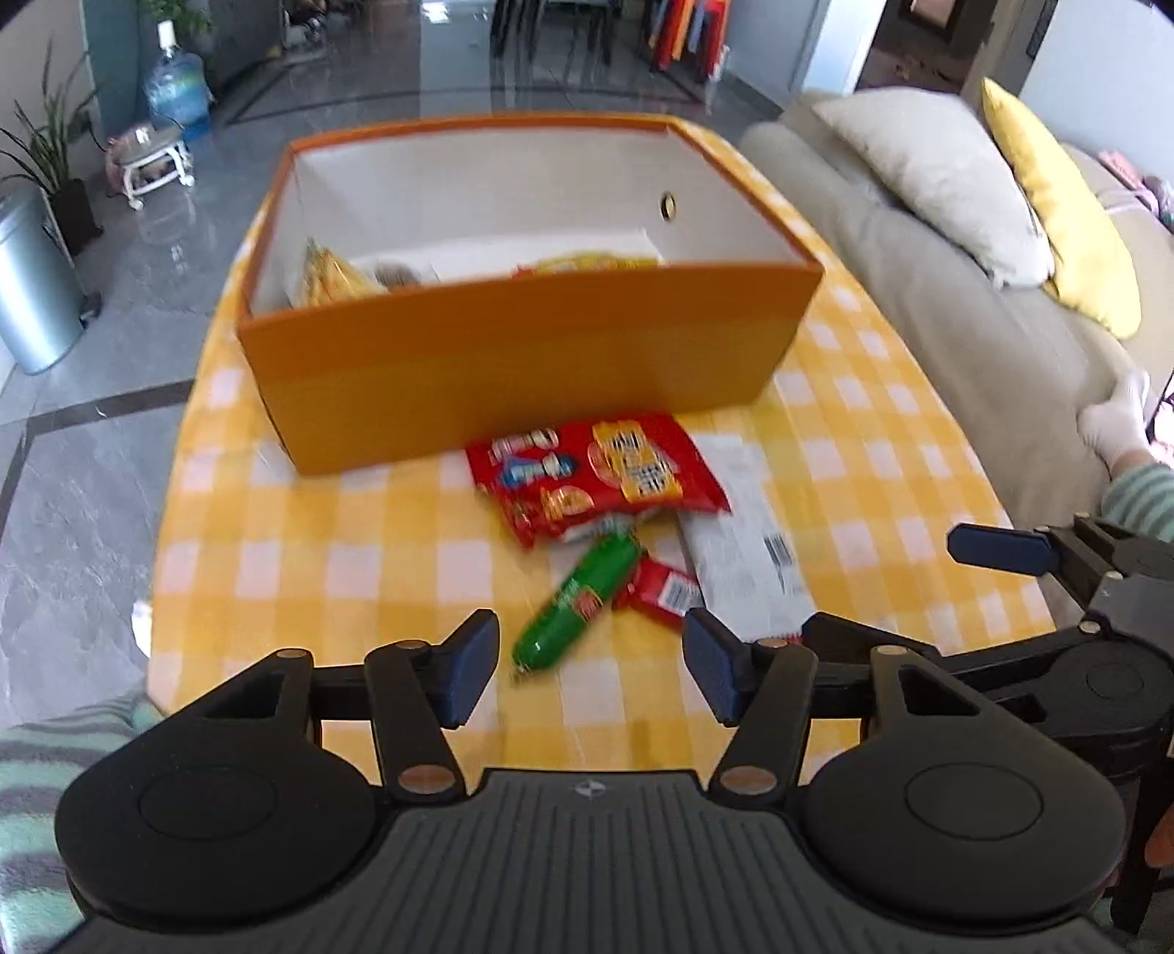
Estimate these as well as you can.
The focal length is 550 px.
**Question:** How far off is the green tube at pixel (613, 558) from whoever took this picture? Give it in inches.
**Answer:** Approximately 10.1 in.

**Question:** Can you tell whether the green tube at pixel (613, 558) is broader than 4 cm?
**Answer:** no

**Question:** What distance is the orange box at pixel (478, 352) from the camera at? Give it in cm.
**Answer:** 24.1 cm, roughly.

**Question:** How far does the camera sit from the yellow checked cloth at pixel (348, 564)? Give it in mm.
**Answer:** It's about 255 mm away.

